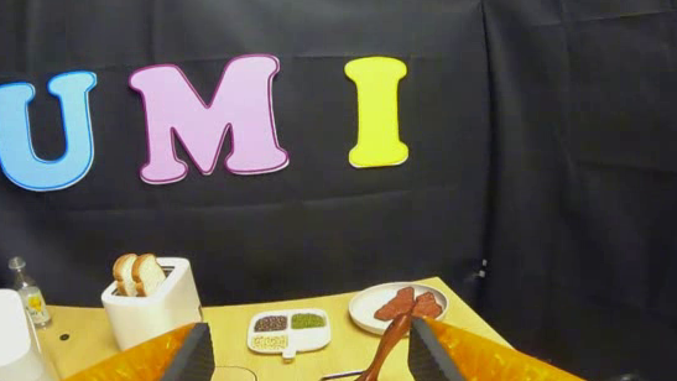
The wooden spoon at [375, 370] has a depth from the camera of 17.0in.
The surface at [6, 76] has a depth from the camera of 26.1in.
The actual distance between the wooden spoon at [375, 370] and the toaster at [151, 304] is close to 14.8in.
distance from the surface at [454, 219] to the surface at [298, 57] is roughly 25.6in
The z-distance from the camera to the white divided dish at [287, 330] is 27.9in.
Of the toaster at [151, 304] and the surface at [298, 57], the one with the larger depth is the surface at [298, 57].
